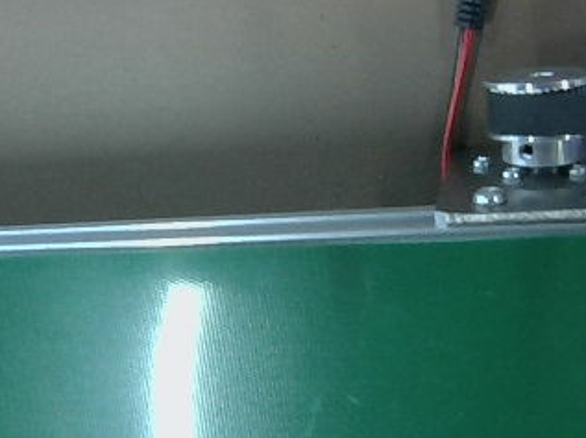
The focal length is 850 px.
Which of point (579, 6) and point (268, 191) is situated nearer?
point (579, 6)

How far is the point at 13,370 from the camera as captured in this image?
225 mm

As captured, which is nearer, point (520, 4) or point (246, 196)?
point (520, 4)

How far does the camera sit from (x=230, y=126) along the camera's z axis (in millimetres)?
267

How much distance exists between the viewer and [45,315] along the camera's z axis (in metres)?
0.218

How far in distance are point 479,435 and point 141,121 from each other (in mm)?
142

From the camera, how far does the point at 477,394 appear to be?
199 millimetres

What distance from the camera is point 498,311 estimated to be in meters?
0.192

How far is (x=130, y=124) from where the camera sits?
0.274m

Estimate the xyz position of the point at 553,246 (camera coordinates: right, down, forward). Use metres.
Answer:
(0.056, 0.006, 0.185)

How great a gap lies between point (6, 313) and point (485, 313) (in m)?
0.120

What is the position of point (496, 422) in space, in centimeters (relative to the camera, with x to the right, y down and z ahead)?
(4.7, 4.7, 20.0)

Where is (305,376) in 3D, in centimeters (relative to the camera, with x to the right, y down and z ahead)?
(0.3, 3.8, 20.7)

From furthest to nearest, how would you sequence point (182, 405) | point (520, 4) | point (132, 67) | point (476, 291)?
point (132, 67), point (520, 4), point (182, 405), point (476, 291)

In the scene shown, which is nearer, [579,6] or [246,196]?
[579,6]

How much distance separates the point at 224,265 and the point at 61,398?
61 mm

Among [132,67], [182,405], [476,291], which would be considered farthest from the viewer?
[132,67]

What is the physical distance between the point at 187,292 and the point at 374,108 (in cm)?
8.6

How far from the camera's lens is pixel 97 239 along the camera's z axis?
0.696ft

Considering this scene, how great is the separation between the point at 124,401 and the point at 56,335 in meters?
0.024

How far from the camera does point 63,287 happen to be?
215 mm

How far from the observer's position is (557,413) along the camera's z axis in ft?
0.645
